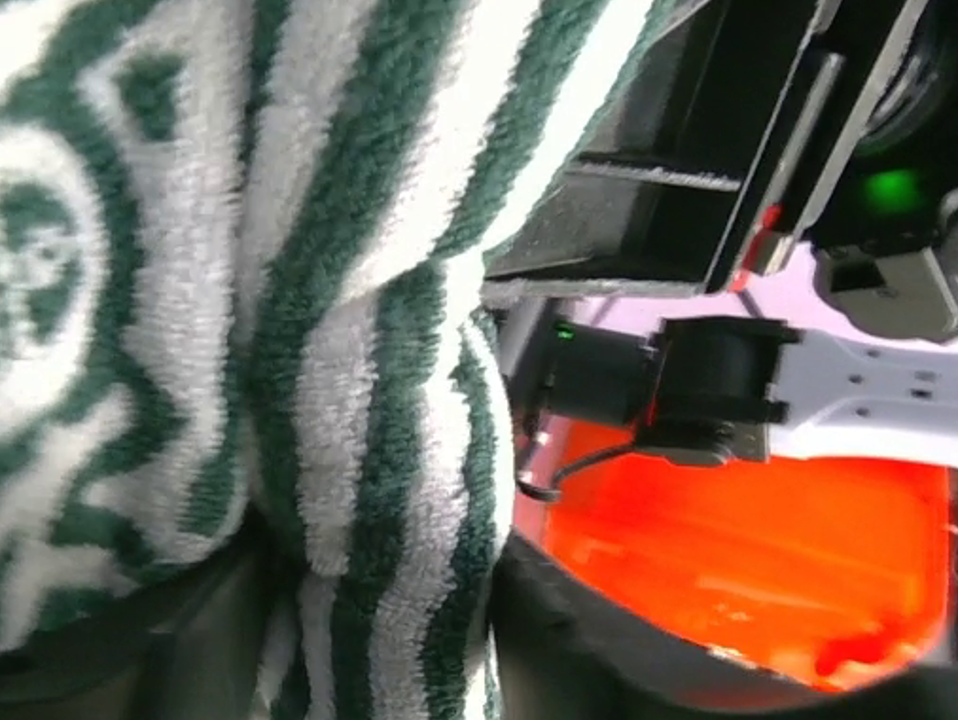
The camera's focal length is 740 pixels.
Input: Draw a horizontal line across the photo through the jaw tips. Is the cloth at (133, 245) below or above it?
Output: above
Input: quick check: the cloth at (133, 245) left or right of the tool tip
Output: left
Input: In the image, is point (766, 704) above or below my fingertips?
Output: below
